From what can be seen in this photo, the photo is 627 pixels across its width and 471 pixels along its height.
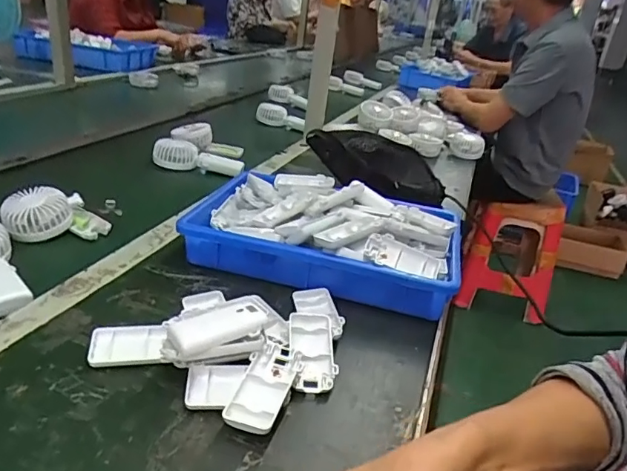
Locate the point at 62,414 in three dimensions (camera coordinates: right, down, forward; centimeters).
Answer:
(-21.7, 15.5, 43.7)

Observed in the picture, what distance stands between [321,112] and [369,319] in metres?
0.980

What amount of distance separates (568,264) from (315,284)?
2.373m

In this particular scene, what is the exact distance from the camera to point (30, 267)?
0.681 meters

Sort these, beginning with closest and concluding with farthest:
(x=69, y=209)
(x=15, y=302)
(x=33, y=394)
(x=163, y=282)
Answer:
1. (x=33, y=394)
2. (x=15, y=302)
3. (x=163, y=282)
4. (x=69, y=209)

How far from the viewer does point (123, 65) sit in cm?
212.0

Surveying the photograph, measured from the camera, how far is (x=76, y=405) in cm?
44.6

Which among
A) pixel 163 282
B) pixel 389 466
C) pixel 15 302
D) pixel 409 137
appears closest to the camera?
pixel 389 466

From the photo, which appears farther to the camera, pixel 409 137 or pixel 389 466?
pixel 409 137

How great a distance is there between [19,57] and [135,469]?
214.1cm

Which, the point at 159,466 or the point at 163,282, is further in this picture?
the point at 163,282

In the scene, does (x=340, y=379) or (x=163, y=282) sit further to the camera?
(x=163, y=282)

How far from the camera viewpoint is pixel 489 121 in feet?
5.906

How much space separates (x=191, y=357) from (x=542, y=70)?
159.1cm

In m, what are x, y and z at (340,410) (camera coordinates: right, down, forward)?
(0.026, 0.168, 0.478)

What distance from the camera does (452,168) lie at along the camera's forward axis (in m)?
1.332

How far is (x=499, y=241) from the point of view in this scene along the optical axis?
2434 mm

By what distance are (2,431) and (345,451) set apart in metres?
0.285

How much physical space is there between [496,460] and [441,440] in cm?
4.4

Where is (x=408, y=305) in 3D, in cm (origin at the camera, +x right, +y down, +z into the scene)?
(12.0, 8.8, 62.4)

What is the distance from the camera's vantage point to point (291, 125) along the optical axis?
158.9 centimetres

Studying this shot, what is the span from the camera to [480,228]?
7.053 ft

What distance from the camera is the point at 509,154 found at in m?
1.895
